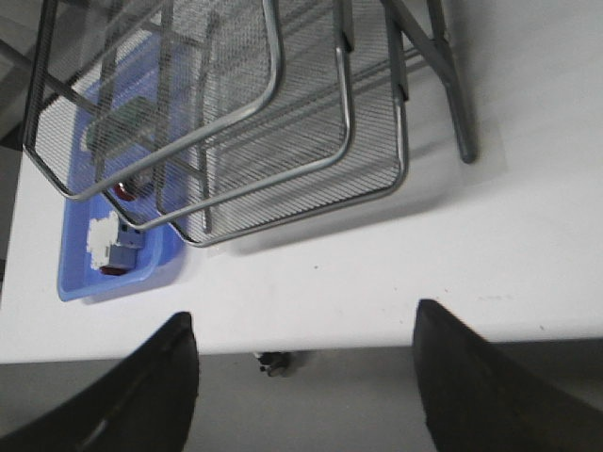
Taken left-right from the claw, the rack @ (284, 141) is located 1.5 centimeters to the left.
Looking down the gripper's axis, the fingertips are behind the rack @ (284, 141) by 29.5 centimeters.
